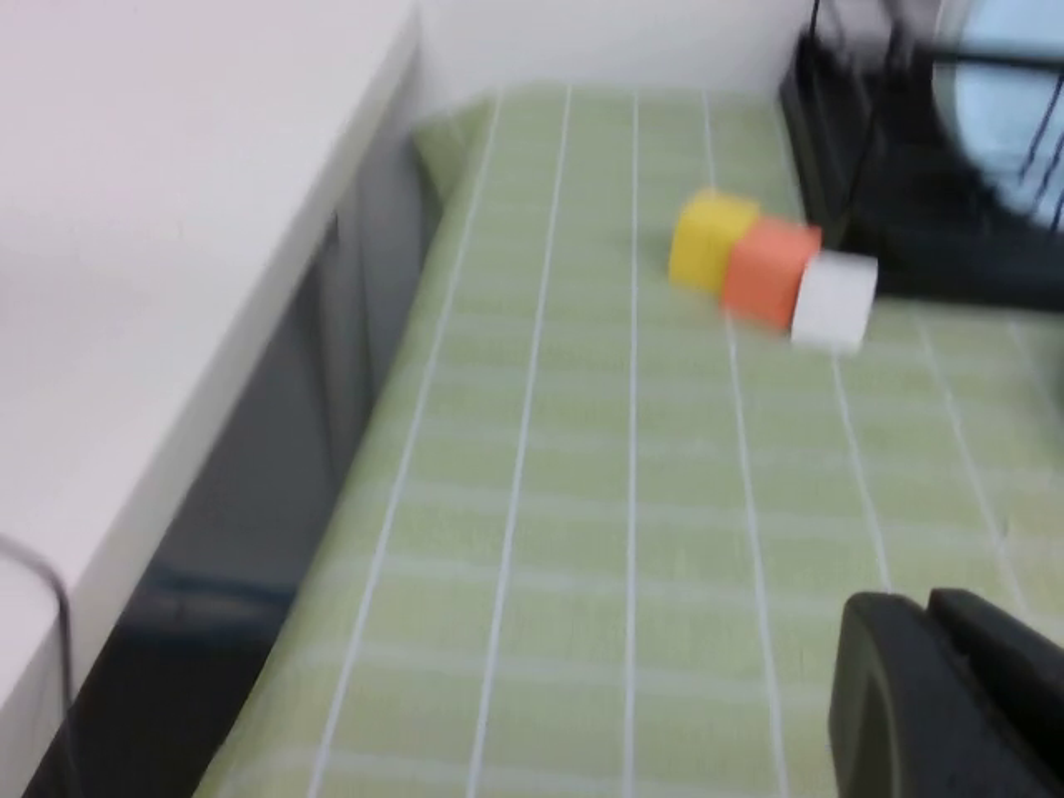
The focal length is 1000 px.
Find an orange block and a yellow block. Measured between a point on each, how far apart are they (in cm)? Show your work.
Orange block: pixel (770, 256), depth ≈ 49.6 cm
Yellow block: pixel (715, 220), depth ≈ 52.0 cm
Gap in the image plane ≈ 3.2 cm
Depth gap = 52.0 - 49.6 = 2.4 cm
Total distance = √(gap in the image plane² + depth gap²) = √(3.2² + 2.4²) = 4.0 cm
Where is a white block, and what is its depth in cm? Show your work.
Location: (837, 291)
Edge pixels: (824, 348), (845, 253)
Span in the image = √((845 - 824)² + (348 - 253)²) = 97 px
True span ≈ 4.7 cm
Distance from the camera = focal length × true span / span in the image = 1000 × 4.7 / 97 = 48.5 cm
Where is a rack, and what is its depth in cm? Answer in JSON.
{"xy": [891, 192], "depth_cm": 55.9}
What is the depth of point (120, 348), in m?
0.45
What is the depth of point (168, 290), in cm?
48.8
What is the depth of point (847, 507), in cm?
41.2
